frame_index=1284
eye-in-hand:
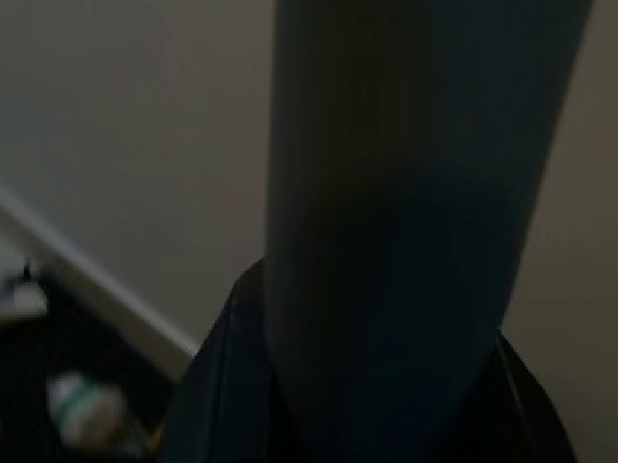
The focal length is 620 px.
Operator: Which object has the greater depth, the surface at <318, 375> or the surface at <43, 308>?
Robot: surface at <43, 308>
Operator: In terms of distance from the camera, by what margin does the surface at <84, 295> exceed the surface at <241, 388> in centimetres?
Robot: 89
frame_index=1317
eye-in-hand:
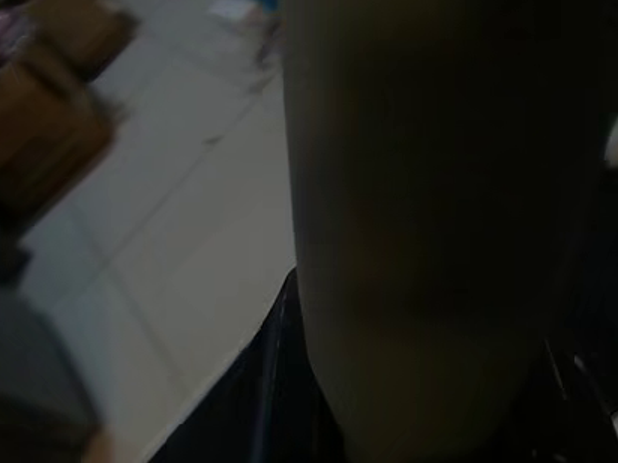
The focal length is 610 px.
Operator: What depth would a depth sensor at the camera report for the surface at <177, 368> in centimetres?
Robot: 103
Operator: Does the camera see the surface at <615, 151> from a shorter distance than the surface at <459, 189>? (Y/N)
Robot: N
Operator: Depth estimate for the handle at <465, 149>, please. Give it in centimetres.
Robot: 5
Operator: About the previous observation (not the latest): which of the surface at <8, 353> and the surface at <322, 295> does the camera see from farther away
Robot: surface at <8, 353>
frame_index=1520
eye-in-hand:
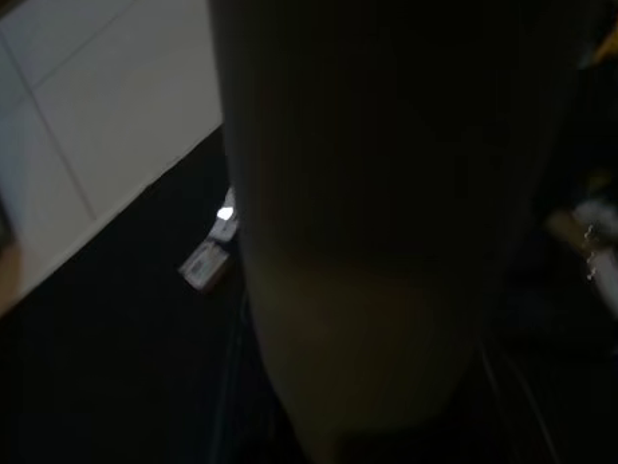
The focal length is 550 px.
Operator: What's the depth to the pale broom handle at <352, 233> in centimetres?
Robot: 6
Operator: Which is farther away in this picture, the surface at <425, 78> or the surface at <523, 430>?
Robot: surface at <523, 430>
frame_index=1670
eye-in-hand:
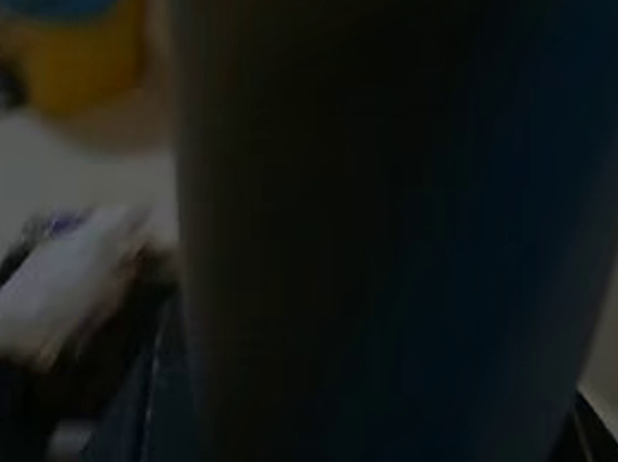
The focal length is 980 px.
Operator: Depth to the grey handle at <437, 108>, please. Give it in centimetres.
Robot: 5
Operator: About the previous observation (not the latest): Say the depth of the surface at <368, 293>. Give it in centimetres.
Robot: 6
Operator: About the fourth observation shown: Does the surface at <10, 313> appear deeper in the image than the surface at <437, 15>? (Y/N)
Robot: Y
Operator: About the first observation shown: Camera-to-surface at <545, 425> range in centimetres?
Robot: 7
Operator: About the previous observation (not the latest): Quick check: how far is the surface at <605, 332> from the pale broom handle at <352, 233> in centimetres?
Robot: 60
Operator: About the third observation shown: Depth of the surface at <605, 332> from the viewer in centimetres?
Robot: 56
